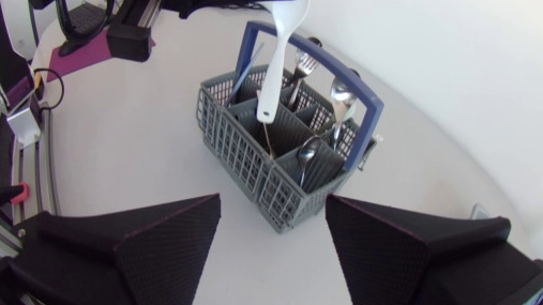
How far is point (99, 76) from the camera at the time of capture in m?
0.471

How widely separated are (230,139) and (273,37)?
586mm

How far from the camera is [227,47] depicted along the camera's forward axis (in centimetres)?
65.6

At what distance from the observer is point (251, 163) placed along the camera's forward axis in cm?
29.0

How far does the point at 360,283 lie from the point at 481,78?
709 mm

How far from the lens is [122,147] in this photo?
1.196 ft

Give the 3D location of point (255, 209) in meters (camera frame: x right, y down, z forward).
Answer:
(-0.023, 0.082, 0.346)

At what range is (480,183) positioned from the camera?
0.486 metres

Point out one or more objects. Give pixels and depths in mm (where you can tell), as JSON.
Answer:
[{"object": "grey wire basket", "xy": [264, 165]}, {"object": "blue handle", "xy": [329, 61], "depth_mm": 226}, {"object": "long white utensil", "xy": [280, 52]}]

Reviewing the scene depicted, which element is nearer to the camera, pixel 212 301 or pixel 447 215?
pixel 212 301

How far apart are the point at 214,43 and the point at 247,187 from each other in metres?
0.523

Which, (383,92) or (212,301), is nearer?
(212,301)

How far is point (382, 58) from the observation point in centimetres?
68.8

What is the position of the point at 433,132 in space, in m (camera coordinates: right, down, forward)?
(0.464, -0.051, 0.588)

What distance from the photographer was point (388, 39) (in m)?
0.642

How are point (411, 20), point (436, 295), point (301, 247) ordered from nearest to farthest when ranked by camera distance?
point (436, 295) → point (301, 247) → point (411, 20)

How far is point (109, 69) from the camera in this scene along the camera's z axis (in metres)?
0.498

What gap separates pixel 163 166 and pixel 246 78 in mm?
190
